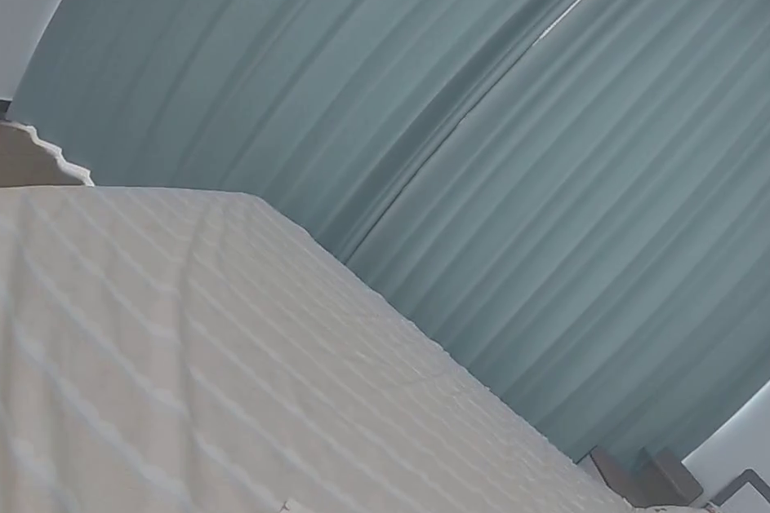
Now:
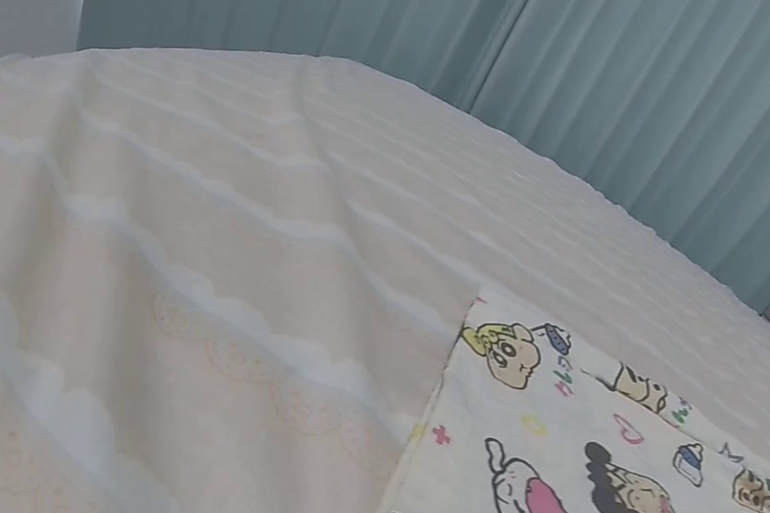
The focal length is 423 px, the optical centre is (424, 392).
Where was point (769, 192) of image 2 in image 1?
[601, 355]
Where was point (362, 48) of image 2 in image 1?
[271, 175]
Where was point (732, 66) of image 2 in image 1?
[585, 248]
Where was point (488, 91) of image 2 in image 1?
[372, 240]
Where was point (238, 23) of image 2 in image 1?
[169, 117]
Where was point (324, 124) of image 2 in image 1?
[198, 324]
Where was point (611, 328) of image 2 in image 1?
out of view
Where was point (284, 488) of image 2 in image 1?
out of view
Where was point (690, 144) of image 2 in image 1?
[536, 310]
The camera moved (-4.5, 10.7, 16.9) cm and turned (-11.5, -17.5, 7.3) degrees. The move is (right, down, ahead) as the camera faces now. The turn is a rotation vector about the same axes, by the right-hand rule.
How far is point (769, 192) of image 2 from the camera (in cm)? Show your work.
Match in image 1: (601, 355)
Lens distortion: too large to triangulate
Estimated depth ≈ 104.0 cm
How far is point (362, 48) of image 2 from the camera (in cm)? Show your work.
Match in image 1: (271, 175)
Lens distortion: too large to triangulate
Estimated depth ≈ 105.7 cm
